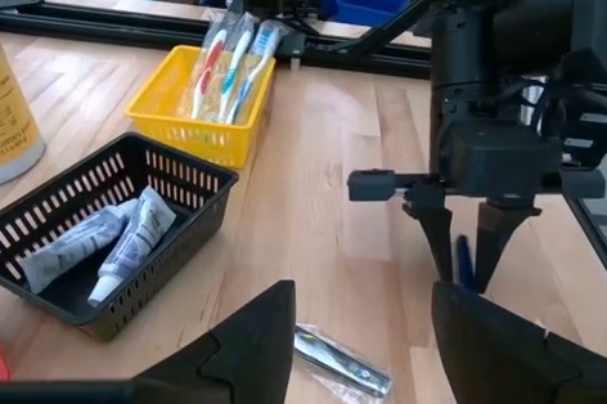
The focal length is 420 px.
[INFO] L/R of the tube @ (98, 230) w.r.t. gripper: Left
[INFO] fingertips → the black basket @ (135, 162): 31 centimeters
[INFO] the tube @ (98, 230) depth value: 30 centimeters
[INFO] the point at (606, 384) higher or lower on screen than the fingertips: Lower
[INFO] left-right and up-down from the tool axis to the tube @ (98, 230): Left 18 centimeters and down 5 centimeters
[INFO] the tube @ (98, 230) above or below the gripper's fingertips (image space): Above
